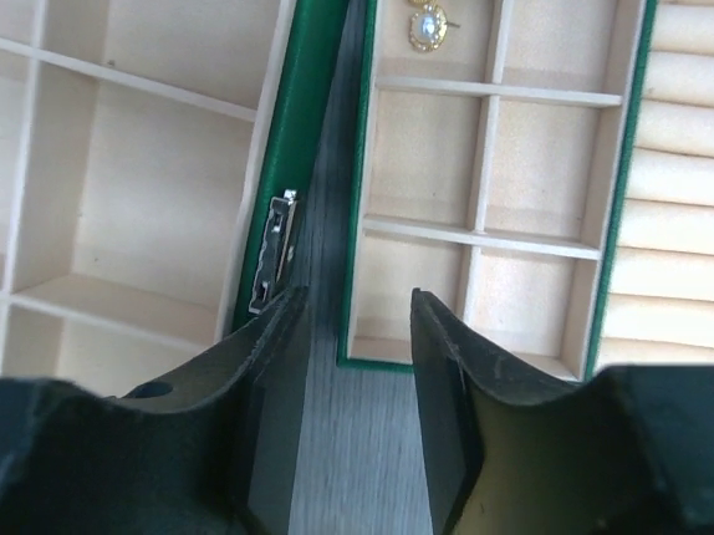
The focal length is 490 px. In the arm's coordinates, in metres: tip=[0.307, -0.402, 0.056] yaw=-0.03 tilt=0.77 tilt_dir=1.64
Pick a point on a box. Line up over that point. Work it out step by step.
Box: pixel (146, 280)
Going straight down, the gripper lands at: (367, 276)
Offset right in the picture ≈ -0.085 m
Offset up in the picture ≈ -0.003 m
Picture right, in the arm's axes = (cos(yaw), sin(yaw)) = (cos(-0.03), sin(-0.03)) = (1.000, -0.030)
Picture up, in the arm's axes = (-sin(yaw), cos(yaw)) = (0.030, 1.000)
Move = offset right · picture right + offset up · picture up = -0.085 · (1.000, -0.030) + (-0.003) · (0.030, 1.000) = (-0.085, 0.000) m
Target = tip + move = (0.307, -0.402) + (-0.085, 0.000) = (0.222, -0.402) m
Length of the move = √((-0.085)² + 0.000²) = 0.085 m
Already lined up (within 0.02 m)? 0.085 ≥ 0.02, so no
